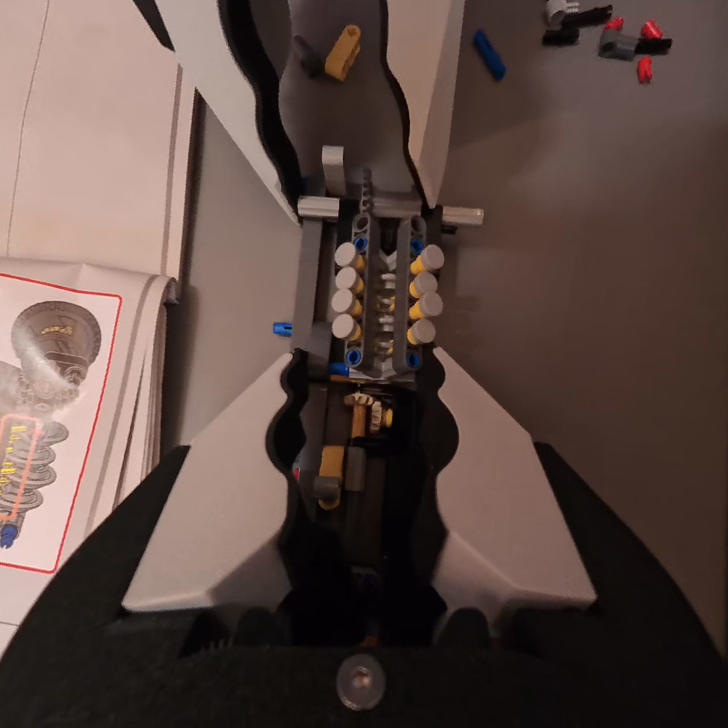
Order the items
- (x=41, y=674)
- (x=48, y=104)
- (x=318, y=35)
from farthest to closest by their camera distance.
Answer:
(x=318, y=35) > (x=48, y=104) > (x=41, y=674)

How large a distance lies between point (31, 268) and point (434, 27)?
0.507ft

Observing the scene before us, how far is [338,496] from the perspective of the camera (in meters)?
0.132

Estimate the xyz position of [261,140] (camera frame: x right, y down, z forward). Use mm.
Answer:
(-34, -74, 145)

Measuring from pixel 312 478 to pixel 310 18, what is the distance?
0.691ft

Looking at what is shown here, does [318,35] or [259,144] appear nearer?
[259,144]

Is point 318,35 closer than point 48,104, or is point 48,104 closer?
point 48,104

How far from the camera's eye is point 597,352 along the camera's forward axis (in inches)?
6.74

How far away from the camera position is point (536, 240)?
7.20 inches

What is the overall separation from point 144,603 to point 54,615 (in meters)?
0.013

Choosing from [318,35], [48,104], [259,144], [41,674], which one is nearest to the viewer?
[41,674]

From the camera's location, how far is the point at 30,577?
0.130 metres

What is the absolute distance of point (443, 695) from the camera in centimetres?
4.5

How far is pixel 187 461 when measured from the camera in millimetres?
87

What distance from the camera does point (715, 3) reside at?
22.3 centimetres

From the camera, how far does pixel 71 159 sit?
0.573 ft

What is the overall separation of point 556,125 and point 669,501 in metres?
0.175

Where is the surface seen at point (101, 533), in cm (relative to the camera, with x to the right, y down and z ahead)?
(-4.7, 3.1, 7.0)

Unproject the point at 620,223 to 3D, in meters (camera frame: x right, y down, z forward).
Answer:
(0.116, -0.062, 0.188)

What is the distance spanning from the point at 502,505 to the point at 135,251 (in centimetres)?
16.5

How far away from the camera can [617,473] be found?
15.8 centimetres

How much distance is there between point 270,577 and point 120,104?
0.674 ft

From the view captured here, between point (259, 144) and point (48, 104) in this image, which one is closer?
point (259, 144)
